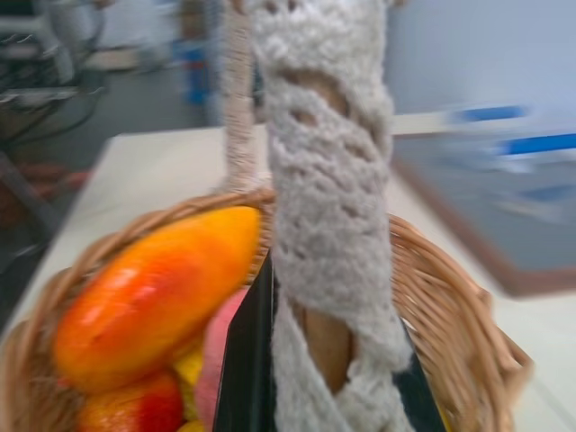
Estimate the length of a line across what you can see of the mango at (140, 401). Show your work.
Physical span: about 4.2 cm
Opposite edges: (85, 401), (181, 401)
Apparent span = 181 - 85 = 96 px
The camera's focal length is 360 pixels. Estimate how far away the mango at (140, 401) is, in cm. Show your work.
Depth = focal length * physical span / apparent span = 360 * 4.2 / 96 = 15.8 cm
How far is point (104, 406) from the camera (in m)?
0.155
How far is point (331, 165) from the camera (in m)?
0.055
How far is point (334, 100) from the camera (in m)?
0.057
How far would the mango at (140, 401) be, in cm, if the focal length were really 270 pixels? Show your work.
Depth = focal length * physical span / apparent span = 270 * 4.2 / 96 = 11.8 cm
